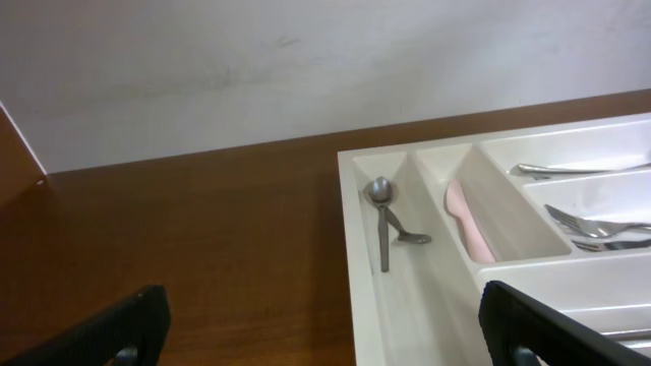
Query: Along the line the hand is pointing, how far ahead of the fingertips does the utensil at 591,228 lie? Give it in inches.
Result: 8.2 inches
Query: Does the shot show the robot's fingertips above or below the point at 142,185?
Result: below
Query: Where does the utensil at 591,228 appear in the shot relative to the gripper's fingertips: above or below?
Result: above
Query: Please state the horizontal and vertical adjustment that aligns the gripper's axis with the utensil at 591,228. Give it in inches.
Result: 10.6 inches to the right, 4.5 inches down
